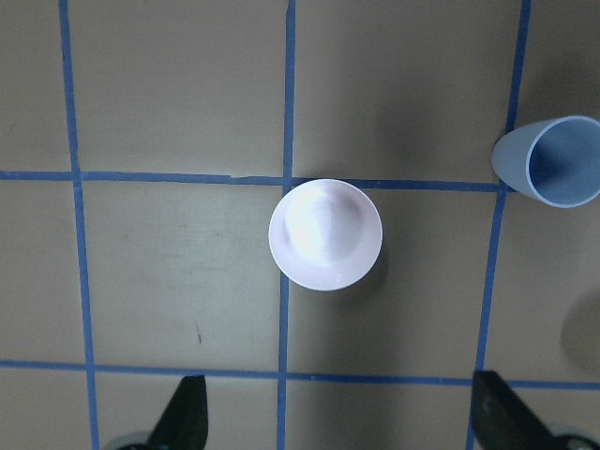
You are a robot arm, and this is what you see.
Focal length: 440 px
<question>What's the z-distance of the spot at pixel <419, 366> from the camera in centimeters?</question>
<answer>54.2 centimeters.</answer>
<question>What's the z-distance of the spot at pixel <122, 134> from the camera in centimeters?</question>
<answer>48.5 centimeters.</answer>
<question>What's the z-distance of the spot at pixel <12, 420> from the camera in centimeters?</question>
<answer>57.4 centimeters.</answer>
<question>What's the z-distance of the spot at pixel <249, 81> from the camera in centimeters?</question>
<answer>46.8 centimeters.</answer>
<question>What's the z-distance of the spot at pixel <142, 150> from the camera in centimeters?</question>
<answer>48.9 centimeters.</answer>
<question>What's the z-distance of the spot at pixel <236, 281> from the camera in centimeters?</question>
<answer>52.2 centimeters.</answer>
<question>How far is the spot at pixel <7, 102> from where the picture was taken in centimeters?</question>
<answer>47.9 centimeters.</answer>
